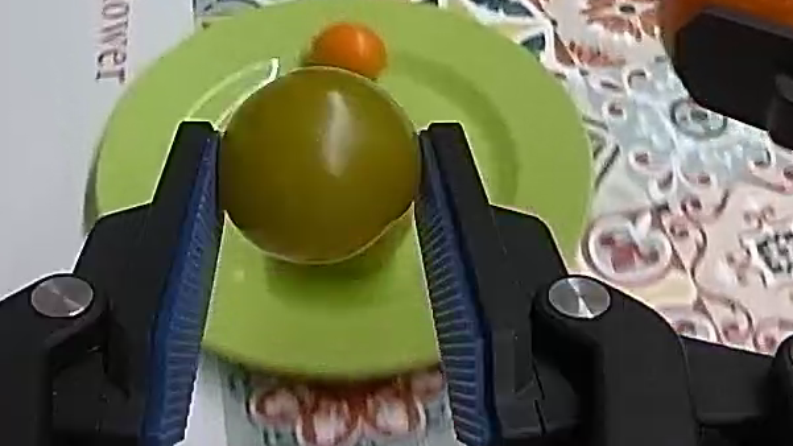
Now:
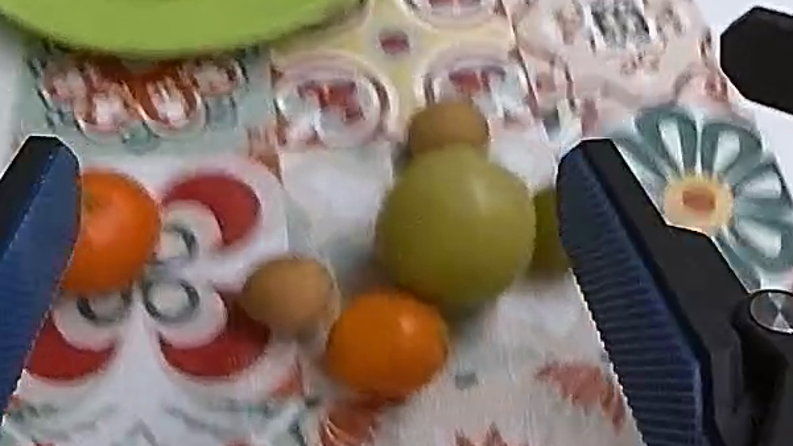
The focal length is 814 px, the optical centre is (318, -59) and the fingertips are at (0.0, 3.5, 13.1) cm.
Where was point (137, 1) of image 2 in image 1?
[335, 311]
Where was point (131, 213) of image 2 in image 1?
out of view
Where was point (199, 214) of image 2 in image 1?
out of view
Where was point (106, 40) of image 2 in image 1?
[315, 362]
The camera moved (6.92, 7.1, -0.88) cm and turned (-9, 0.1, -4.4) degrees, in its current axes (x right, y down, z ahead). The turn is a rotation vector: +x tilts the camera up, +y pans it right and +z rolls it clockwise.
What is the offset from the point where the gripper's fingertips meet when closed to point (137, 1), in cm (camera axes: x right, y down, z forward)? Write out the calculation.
Match in image 1: (335, 311)
Lens distortion: significant, but it mostly cancels in the depth
Corrected for the turn = (335, 311) rotated by (9, -0.1, 4.4) degrees = (311, 166)
Shift in x = 311 - 137 = 174 px
Pixels from centre = 311 - 318 = -7 px
Depth = (focal length · move right - pixels from centre · move ahead) / shift = (814 · 6.92 - (-7) · (-0.88)) / 174 = (5632.88 - 6.16) / 174 = 5626.72 / 174 = 32.3 cm
Right of the camera ≈ -7.3 cm
Down from the camera ≈ 2.5 cm
Offset = (right, down, depth) - fingertips = (-7.3, 2.5, 32.3) - (0.0, 3.5, 13.1) = (-7.3, -1.0, 19.2) cm
Would closing now pinch that exact spot? no
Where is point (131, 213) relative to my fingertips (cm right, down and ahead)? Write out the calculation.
Match in image 1: out of view, so can't triangulate
Estimated depth ≈ 23.1 cm
Right of the camera ≈ -5.6 cm
Down from the camera ≈ 8.2 cm
Offset = (right, down, depth) - fingertips = (-5.6, 8.2, 23.1) - (0.0, 3.5, 13.1) = (-5.6, 4.7, 10.0) cm
Would closing now pinch that exact spot? no
